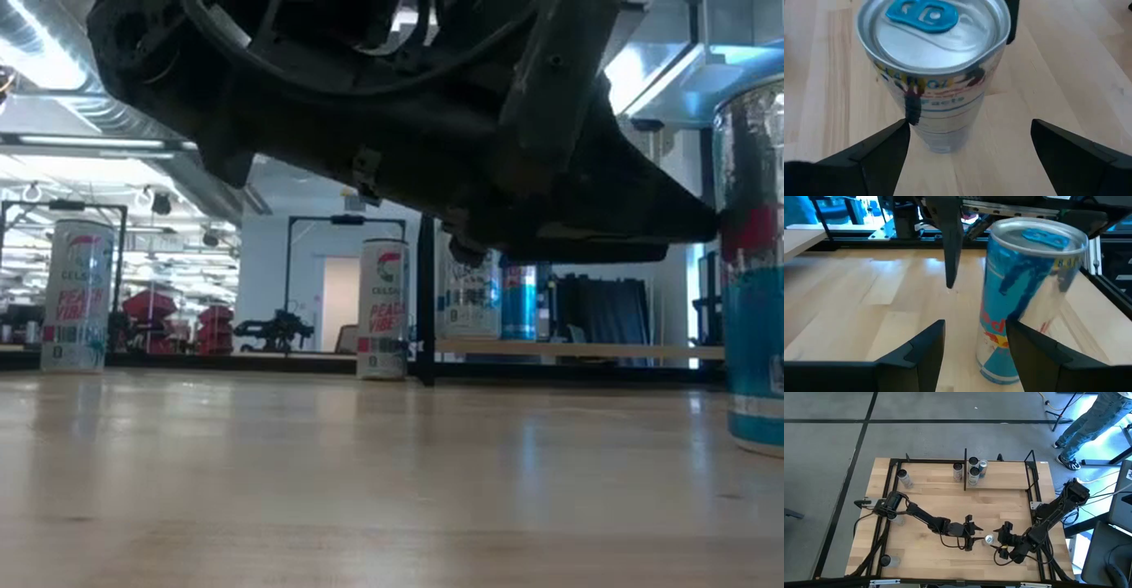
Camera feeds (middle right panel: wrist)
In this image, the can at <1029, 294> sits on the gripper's right.
